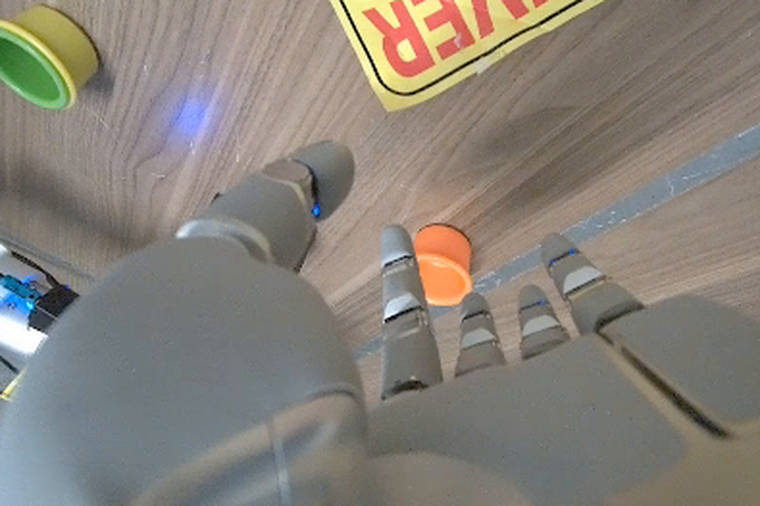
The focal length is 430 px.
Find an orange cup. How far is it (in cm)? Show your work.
Pixel: (441, 245)
Endpoints: (441, 225), (445, 304)
Apparent span = sqrt((445 - 441)**2 + (304 - 225)**2) = 79 px
Real span ~ 6.0 cm
Distance from the camera = focal length * real span / apparent span = 430 * 6.0 / 79 = 32.7 cm
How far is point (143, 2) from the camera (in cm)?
26.1
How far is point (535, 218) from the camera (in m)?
0.316
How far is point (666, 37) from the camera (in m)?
0.211
